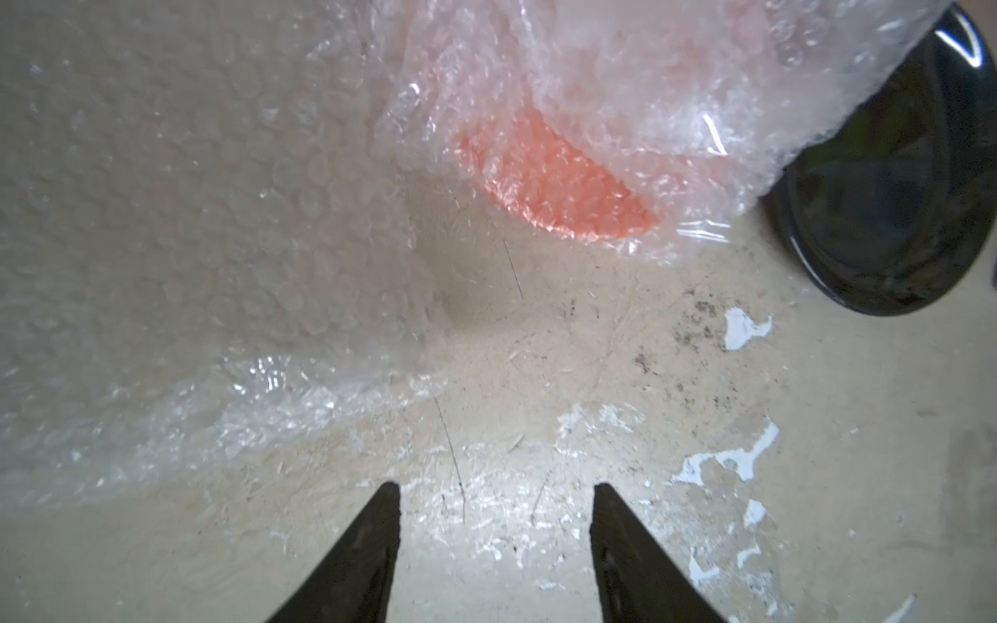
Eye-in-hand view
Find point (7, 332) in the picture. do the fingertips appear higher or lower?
lower
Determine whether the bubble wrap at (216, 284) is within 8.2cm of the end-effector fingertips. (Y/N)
N
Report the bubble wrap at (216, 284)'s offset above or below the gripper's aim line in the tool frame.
3.4cm up
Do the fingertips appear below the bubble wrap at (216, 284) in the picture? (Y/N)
Y
